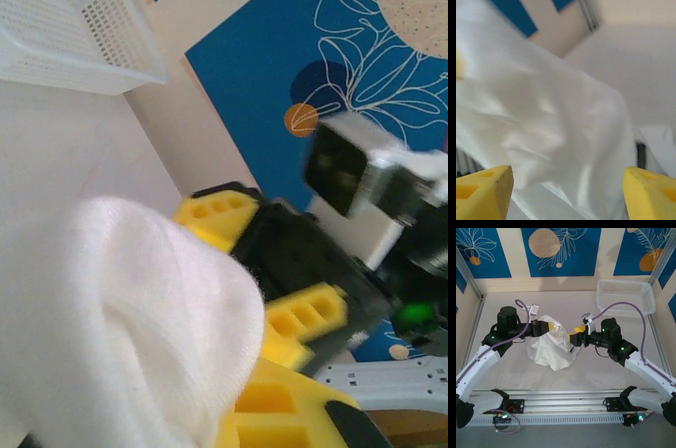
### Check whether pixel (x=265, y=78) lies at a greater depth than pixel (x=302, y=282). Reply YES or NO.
YES.

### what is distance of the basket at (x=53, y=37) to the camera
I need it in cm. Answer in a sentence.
It's about 60.0 cm away.

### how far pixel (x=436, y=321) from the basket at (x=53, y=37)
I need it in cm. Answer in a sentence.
I'd say 65.9 cm.

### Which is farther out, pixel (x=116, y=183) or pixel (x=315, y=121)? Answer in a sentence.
It's pixel (x=315, y=121).

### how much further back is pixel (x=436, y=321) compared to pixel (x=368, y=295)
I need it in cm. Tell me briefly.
9.2 cm more distance.

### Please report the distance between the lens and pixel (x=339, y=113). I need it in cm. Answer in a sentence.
It's about 67.6 cm away.

